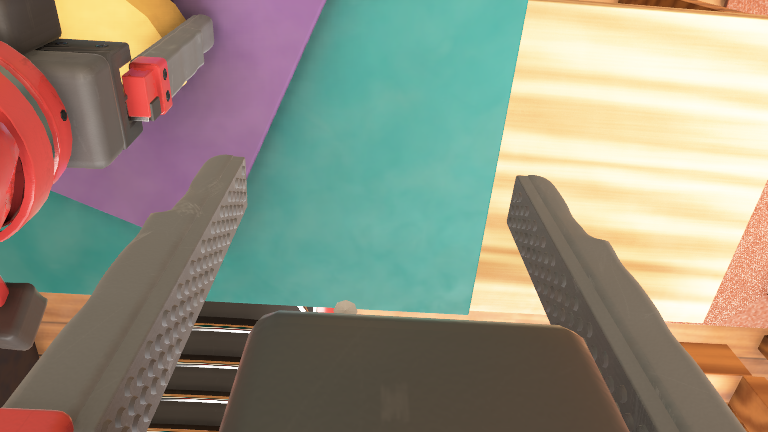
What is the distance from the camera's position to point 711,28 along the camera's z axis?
631mm

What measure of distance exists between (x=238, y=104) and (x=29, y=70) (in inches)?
6.68

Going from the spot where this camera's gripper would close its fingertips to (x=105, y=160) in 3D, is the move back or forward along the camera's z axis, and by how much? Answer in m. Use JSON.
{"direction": "forward", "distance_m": 0.035}

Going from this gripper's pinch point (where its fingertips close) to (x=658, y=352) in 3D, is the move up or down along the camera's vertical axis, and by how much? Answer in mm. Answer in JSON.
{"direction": "down", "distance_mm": 32}

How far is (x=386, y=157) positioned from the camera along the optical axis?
39.1cm

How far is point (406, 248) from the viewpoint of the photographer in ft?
1.402

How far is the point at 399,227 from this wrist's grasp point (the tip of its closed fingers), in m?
0.251

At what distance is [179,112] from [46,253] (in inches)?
7.11

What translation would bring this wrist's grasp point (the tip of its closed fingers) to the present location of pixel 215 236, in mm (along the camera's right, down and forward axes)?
(-40, 13, -35)

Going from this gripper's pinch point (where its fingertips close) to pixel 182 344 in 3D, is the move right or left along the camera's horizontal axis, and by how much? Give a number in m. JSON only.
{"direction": "left", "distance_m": 0.039}

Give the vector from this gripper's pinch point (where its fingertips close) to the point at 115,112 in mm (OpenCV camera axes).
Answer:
(-101, -31, 40)

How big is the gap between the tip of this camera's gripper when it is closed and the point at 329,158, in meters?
0.227

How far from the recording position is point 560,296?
12.4 cm

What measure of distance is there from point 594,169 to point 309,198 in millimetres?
454

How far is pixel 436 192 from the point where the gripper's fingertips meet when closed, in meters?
0.239

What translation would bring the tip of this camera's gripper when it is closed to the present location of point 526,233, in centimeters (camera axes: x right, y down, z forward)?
(4.1, 1.3, -1.7)

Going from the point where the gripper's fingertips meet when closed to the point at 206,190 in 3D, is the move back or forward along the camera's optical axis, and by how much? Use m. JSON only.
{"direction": "back", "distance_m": 0.028}

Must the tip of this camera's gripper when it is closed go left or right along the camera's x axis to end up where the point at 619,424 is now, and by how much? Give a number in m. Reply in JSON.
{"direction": "right", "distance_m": 0.019}

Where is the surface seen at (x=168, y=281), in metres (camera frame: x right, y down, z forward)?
(-0.042, 0.013, 0.106)

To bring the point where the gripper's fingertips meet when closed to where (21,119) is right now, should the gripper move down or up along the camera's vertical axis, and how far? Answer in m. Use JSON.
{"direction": "up", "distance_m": 0.021}
